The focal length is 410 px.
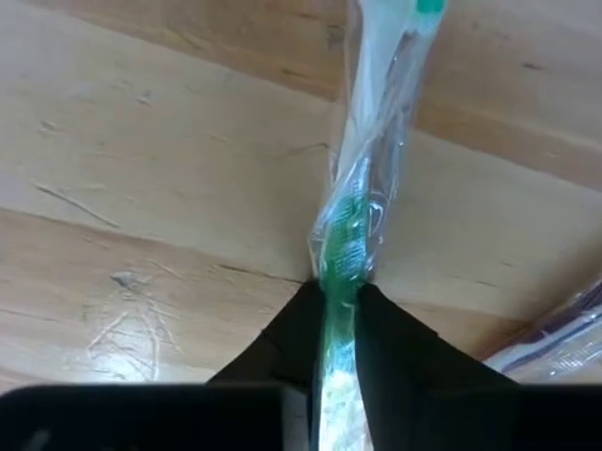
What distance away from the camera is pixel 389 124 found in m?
0.076

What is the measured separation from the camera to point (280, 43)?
0.067m

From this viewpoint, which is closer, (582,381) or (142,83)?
(142,83)

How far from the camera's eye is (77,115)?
0.072 m

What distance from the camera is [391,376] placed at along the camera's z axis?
0.233 feet

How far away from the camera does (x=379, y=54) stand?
0.069 m

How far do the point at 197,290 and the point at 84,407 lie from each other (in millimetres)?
61

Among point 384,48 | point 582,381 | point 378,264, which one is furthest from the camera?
point 582,381

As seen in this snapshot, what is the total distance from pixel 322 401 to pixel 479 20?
0.321 ft

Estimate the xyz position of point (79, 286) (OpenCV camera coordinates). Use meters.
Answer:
(-0.051, 0.014, 0.093)

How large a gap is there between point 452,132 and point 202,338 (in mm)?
78

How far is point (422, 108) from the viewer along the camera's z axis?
74 mm

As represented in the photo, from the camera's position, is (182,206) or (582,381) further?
(582,381)

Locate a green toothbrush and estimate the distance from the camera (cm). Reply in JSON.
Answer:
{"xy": [365, 163], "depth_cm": 8.0}

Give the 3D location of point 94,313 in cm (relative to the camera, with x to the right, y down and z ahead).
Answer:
(-5.0, 2.2, 9.8)

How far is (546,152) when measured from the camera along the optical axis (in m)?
0.083

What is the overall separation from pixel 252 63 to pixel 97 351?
0.084m

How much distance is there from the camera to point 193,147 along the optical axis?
0.252 ft
